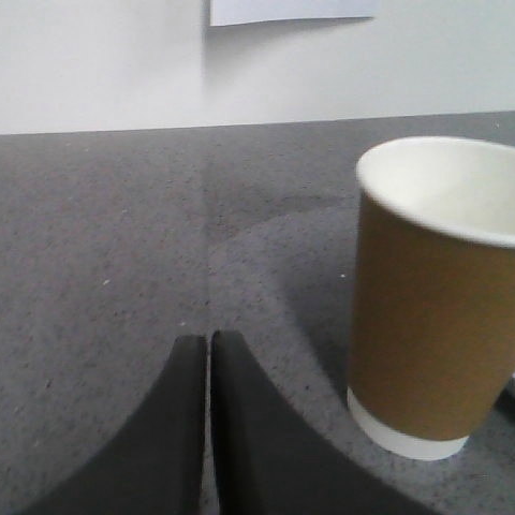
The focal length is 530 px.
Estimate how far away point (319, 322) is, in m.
0.32
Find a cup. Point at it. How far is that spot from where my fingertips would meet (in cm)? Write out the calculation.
Where the fingertips would meet: pixel (206, 366), depth ~ 12.0 cm
Cup: pixel (458, 273), depth ~ 18.0 cm
Ahead = object depth - fingertip depth = 18.0 - 12.0 = 6.0 cm
Right of the fingertips ~ 8.5 cm
Down from the fingertips ~ -1.7 cm
Straight-line distance = sqrt(ahead**2 + right**2 + down**2) = sqrt(6.0**2 + 8.5**2 + (-1.7)**2) = 10.5 cm
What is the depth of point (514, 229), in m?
0.23
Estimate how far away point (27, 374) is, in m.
0.28
